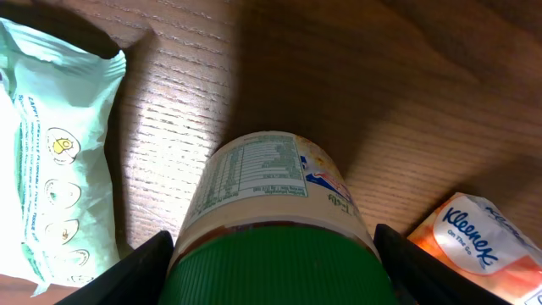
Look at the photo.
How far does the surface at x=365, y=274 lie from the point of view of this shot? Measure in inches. Depth: 2.6 inches.
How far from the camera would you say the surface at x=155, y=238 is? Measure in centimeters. It's roughly 8.7 centimeters from the lens.
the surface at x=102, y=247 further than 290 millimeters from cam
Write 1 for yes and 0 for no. 0
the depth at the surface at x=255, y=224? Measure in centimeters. 7.1 centimeters or so.
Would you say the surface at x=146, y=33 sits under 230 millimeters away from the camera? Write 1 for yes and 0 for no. 1
